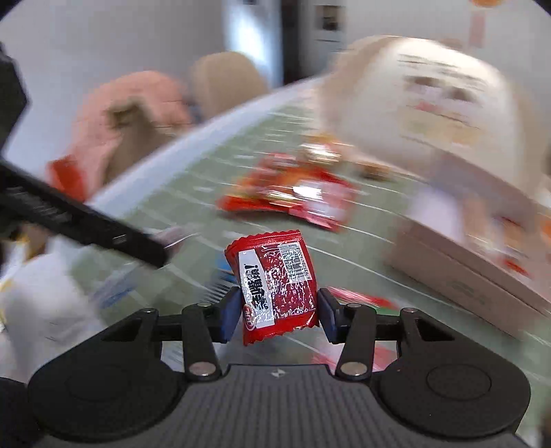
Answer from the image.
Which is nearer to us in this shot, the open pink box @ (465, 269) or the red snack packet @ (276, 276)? red snack packet
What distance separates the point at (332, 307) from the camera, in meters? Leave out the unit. 0.103
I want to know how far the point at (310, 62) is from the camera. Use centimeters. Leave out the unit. 314.7
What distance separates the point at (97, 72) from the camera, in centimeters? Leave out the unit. 110.3
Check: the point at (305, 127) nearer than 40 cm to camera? No
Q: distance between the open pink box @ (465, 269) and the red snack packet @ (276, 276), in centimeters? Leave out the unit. 17.7
